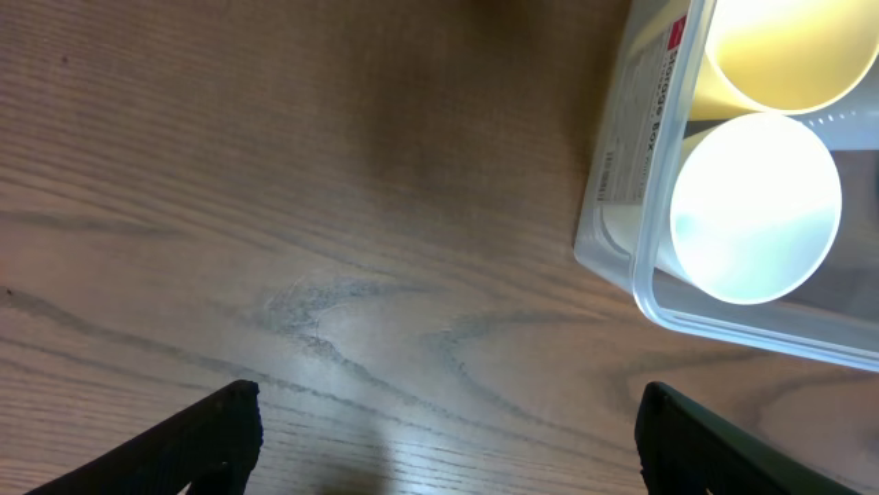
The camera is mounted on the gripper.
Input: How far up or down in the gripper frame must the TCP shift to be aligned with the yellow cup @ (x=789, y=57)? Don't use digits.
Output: Up six centimetres
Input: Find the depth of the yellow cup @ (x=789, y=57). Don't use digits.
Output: Twenty centimetres
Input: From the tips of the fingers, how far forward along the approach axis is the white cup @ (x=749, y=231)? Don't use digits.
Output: Ten centimetres
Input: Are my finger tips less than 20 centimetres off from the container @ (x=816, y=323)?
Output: No
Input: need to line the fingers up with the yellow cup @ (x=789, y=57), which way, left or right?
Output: Right
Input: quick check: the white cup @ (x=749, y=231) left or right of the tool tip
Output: Right
